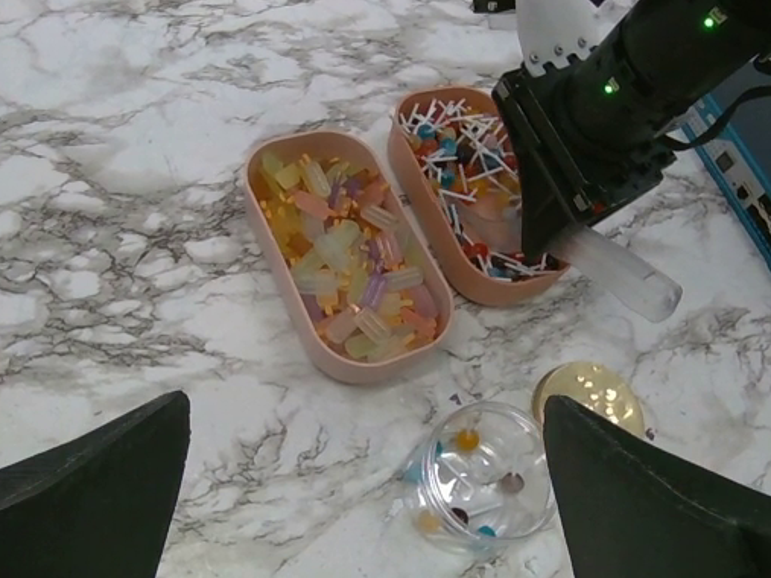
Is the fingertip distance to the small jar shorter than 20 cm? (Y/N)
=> N.
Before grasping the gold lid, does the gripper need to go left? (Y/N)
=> N.
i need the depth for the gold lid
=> 44 cm.
